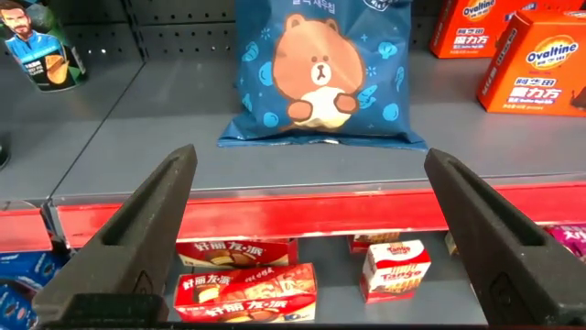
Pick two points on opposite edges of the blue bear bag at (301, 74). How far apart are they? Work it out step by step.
True size ~ 15.5 cm
Endpoints: (238, 74), (407, 74)
Size in the image = 407 - 238 = 169 px
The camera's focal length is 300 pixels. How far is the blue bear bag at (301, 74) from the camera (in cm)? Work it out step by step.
Depth = focal length * true size / size in the image = 300 * 15.5 / 169 = 27.5 cm
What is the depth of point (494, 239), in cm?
8.1
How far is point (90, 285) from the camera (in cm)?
6.5
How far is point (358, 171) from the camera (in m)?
0.271
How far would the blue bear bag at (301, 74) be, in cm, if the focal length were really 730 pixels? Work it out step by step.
Depth = focal length * true size / size in the image = 730 * 15.5 / 169 = 67.0 cm
